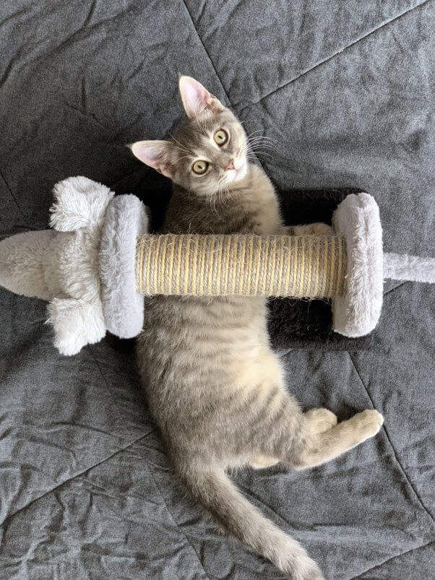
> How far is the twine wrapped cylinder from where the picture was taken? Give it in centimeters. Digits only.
54.0
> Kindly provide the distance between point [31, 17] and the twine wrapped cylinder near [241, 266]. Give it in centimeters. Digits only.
35.2
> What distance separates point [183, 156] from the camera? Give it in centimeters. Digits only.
60.3
